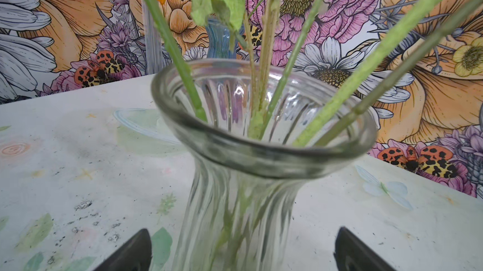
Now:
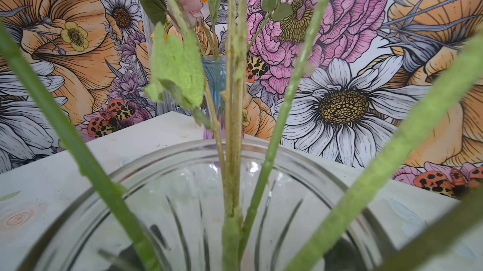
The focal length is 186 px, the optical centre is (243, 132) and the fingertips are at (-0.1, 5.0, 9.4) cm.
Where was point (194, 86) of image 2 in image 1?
[236, 14]
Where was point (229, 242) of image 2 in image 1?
[254, 130]
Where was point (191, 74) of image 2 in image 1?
[234, 3]
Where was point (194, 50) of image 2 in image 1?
out of view
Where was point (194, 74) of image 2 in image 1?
[236, 4]
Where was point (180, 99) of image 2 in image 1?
[227, 19]
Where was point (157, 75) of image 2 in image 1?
out of view
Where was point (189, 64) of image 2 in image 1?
out of view
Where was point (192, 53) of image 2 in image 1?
out of view
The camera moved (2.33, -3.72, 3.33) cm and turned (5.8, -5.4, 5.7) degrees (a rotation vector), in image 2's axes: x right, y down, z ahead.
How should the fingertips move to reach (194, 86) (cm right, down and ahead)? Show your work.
In image 1: (236, 14)
Lens distortion: small
Without the rotation = (236, 14) rotated by (-5.8, 5.4, -5.7) degrees = (243, 39)
Parallax in x = 243 - 194 = 49 px
Pixels from centre = 243 - 243 = 0 px
Depth = (focal length · move right - pixels from centre · move ahead) / parallax = (186 · 2.33 - 0 · 3.33) / 49 = (433.38 - 0) / 49 = 433.38 / 49 = 8.8 cm
Right of the camera ≈ -2.3 cm
Down from the camera ≈ -2.0 cm
Offset = (right, down, depth) - fingertips = (-2.3, -2.0, 8.8) - (-0.1, 5.0, 9.4) = (-2.2, -7.0, -0.6) cm
Would closing now pinch that exact spot? no
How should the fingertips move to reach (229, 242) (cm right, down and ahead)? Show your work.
In image 1: (254, 130)
Lens distortion: small
Without the rotation = (254, 130) rotated by (-5.8, 5.4, -5.7) degrees = (272, 147)
Parallax in y = 147 - 242 = -95 px
Pixels from centre = 147 - 132 = 15 px
Depth = (focal length · move down - pixels from centre · move ahead) / parallax = (186 · (-3.72) - 15 · 3.33) / (-95) = (-691.92 - 49.95) / (-95) = -741.87 / (-95) = 7.8 cm
Right of the camera ≈ -0.6 cm
Down from the camera ≈ 4.3 cm
Offset = (right, down, depth) - fingertips = (-0.6, 4.3, 7.8) - (-0.1, 5.0, 9.4) = (-0.5, -0.7, -1.6) cm
Would closing now pinch that exact spot? maybe
